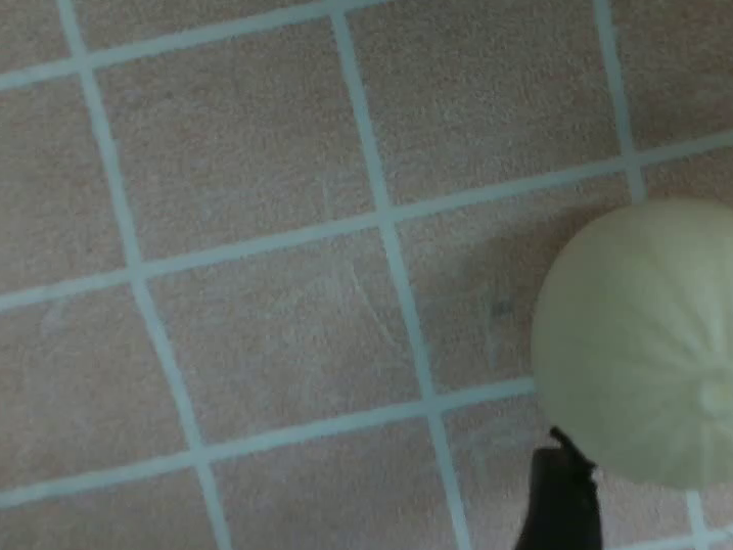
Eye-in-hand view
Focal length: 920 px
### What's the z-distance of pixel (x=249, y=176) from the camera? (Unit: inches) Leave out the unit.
7.2

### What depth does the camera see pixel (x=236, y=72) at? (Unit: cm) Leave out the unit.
18.1

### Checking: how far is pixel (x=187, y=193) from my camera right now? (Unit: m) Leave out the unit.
0.186

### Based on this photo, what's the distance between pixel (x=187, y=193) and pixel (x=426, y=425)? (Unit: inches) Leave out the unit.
2.6

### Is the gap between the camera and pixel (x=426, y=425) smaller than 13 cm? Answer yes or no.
No

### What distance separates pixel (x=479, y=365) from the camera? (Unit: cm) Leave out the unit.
18.7

